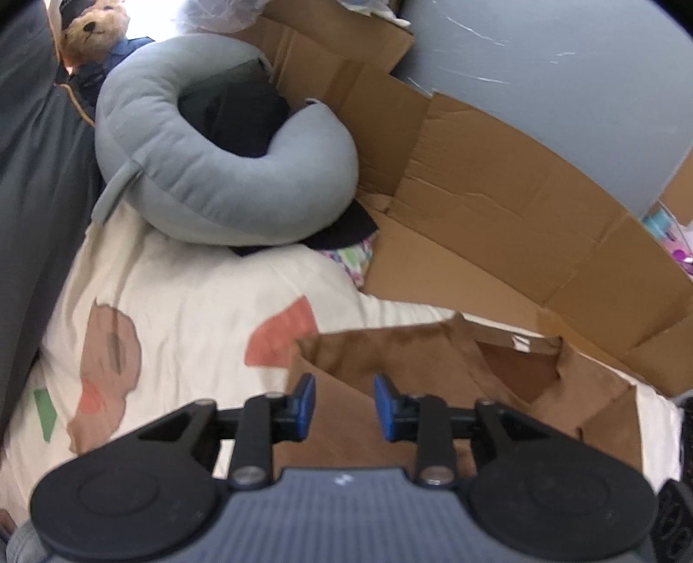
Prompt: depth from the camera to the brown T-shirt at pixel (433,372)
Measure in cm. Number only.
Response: 30.5

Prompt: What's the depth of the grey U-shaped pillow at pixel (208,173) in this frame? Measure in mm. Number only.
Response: 207

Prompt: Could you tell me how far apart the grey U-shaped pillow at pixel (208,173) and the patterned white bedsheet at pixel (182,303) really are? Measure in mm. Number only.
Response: 106

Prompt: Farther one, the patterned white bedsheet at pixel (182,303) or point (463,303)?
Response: point (463,303)

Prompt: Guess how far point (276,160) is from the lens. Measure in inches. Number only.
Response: 9.9

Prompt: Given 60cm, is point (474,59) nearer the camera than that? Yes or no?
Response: Yes

